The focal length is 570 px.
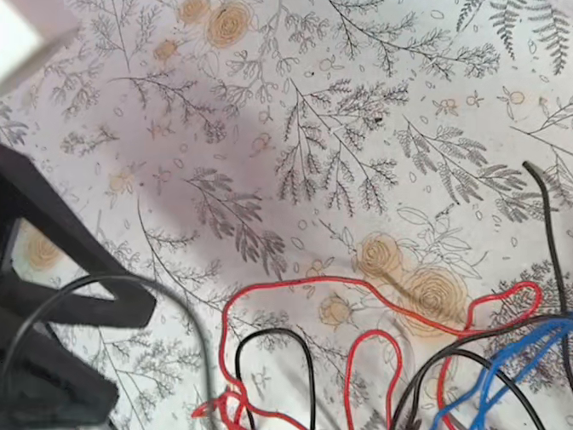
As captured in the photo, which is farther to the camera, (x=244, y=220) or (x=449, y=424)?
(x=244, y=220)

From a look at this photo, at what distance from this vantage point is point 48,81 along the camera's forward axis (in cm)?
51.6

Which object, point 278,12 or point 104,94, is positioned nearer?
point 278,12

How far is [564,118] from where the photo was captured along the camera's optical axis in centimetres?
30.9

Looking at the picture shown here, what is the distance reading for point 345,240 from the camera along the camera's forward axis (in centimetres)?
34.6

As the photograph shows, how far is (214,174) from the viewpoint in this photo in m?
0.406

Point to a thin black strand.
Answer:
(105,283)

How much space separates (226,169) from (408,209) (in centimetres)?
13.4

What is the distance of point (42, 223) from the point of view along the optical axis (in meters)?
0.236

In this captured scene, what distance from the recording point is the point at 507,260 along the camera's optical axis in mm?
297

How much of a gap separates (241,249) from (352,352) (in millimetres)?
100

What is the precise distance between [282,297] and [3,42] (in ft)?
0.730

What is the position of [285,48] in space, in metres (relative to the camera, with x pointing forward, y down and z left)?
(0.417, -0.112, -0.003)

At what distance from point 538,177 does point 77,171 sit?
1.102 feet

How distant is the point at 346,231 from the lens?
0.347 metres

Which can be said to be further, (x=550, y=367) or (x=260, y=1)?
(x=260, y=1)

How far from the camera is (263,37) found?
431mm

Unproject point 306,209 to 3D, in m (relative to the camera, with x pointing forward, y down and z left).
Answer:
(0.364, -0.004, -0.015)
